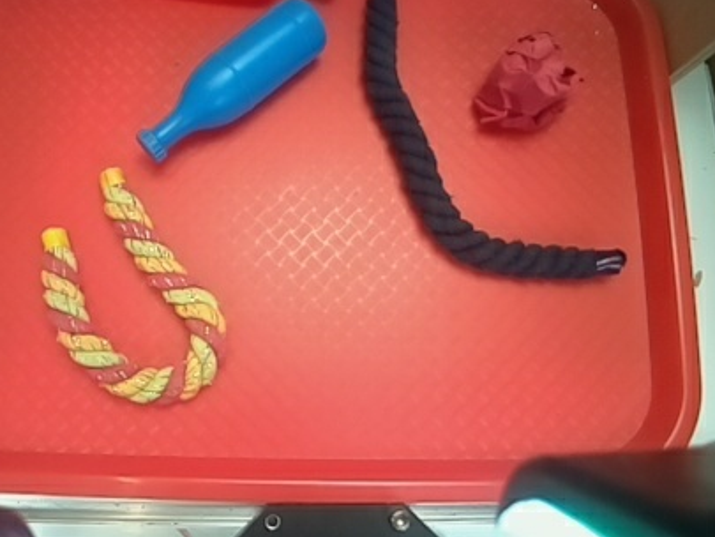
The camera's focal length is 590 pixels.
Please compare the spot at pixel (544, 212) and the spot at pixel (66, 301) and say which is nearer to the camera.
The spot at pixel (66, 301) is nearer the lens.
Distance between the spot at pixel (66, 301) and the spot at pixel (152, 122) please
roughly 0.107 m
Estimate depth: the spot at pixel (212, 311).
0.292 m.
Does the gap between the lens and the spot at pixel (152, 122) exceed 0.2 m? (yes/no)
Yes
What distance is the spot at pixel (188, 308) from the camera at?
It's 0.291 m away.
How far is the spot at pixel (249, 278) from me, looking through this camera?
Approximately 0.301 m.
